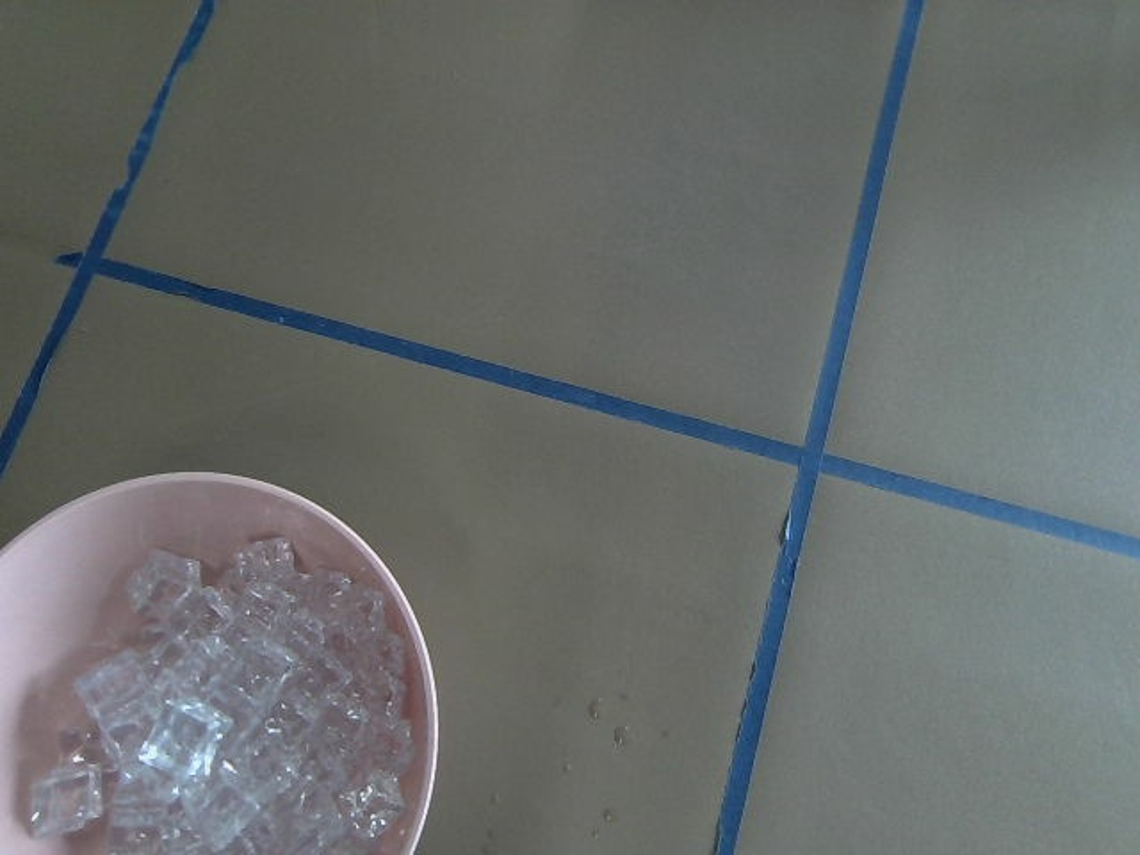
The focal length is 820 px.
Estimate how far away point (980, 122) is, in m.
0.467
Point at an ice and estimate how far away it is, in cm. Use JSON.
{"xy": [68, 797], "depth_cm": 34.9}
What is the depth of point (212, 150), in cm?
46.6
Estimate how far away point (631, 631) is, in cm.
40.5
